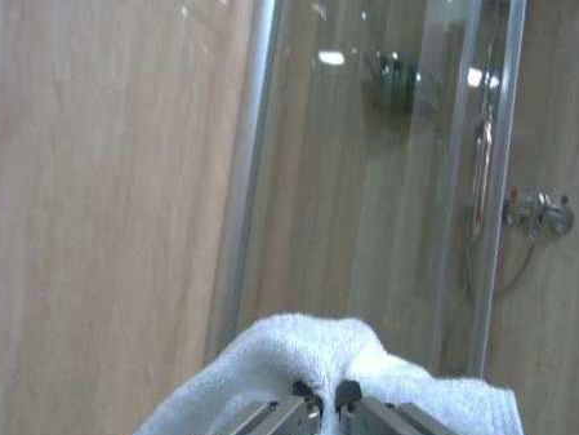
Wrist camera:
- the depth at the spot at (36, 63)?
- 47.1 centimetres
- the depth at the spot at (530, 324)?
- 130.4 centimetres
- the depth at the towel at (306, 349)?
- 18.6 centimetres
